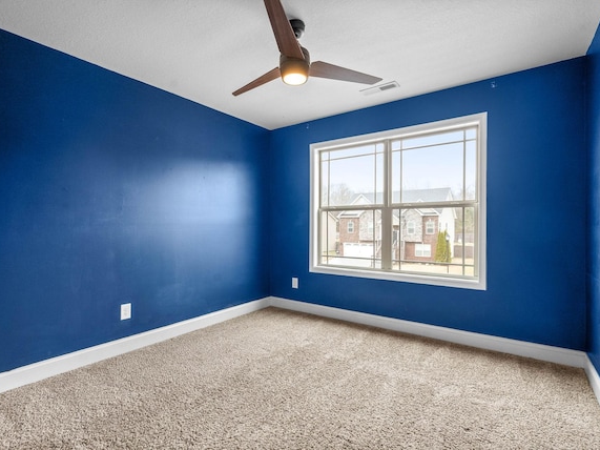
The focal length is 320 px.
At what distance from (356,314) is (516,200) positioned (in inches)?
78.1

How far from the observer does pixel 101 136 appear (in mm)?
2664

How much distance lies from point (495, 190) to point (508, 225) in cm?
33

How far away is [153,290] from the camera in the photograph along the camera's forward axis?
120 inches

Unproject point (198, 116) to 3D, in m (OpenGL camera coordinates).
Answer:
(-1.14, 1.22, -3.50)

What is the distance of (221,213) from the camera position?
3768mm

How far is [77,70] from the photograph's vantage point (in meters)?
2.50

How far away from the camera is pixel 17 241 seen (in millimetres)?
2182

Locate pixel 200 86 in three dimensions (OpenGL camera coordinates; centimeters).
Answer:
(-99, 137, -309)

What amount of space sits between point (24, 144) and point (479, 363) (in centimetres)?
389

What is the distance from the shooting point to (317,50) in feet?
8.10

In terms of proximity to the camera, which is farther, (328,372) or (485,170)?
(485,170)

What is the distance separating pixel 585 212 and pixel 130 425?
3.53m

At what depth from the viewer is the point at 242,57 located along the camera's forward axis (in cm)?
254

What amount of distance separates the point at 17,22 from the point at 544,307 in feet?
14.7

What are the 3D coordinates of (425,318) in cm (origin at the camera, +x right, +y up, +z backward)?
(129, -96, -330)

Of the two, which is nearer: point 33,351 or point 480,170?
point 33,351

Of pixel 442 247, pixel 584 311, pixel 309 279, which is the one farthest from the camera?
pixel 309 279

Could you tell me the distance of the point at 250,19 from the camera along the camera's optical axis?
2056 mm

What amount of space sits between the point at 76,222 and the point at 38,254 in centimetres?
35

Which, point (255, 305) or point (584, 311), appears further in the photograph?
point (255, 305)

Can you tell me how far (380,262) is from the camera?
372cm

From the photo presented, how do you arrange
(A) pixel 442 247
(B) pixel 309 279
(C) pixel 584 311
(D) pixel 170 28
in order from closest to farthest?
(D) pixel 170 28
(C) pixel 584 311
(A) pixel 442 247
(B) pixel 309 279
